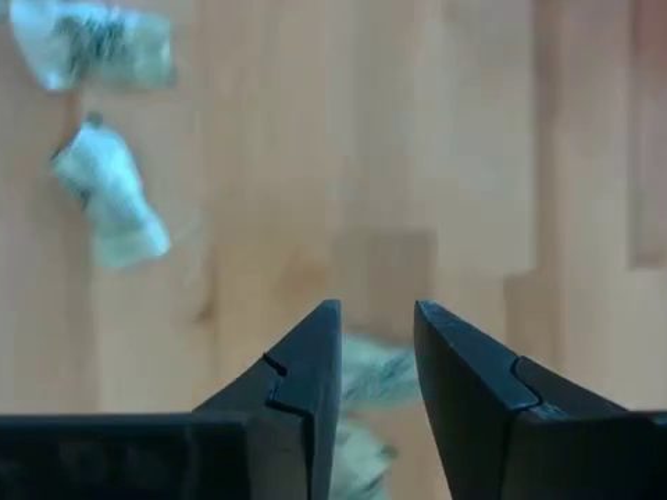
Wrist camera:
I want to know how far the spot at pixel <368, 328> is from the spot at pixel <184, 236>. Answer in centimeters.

8.1 centimeters

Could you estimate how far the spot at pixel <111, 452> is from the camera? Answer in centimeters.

3.5 centimeters

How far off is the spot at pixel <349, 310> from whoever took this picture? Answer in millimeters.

182 millimeters

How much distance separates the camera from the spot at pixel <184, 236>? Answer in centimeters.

17.5 centimeters

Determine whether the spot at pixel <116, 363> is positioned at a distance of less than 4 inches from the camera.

No

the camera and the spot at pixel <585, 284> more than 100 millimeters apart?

Yes

